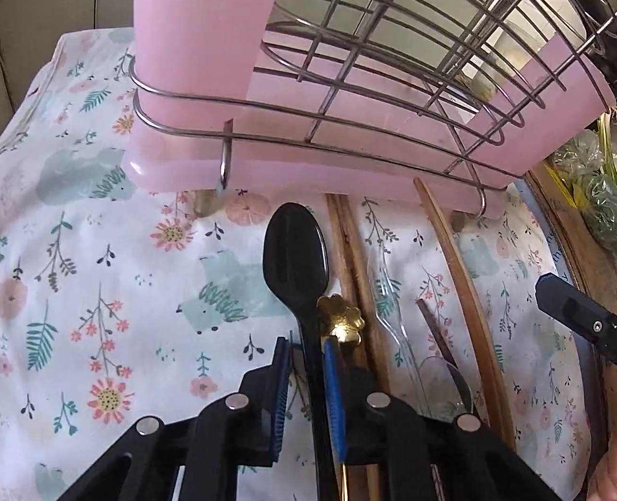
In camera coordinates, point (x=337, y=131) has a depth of 0.147 metres.
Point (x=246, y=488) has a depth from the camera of 0.090 metres.
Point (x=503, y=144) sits 0.158 metres from the camera.
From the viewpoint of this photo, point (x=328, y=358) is 0.099 metres away.
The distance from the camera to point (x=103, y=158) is 0.135 metres.
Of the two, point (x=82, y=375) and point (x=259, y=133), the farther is point (x=259, y=133).
